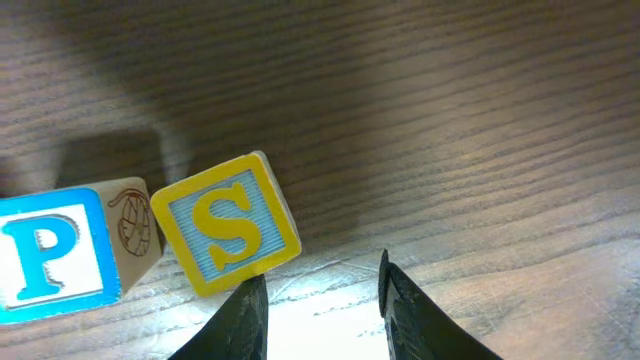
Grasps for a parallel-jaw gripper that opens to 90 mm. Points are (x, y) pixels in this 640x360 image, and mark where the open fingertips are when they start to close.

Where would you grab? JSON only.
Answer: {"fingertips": [[203, 89], [267, 318]]}

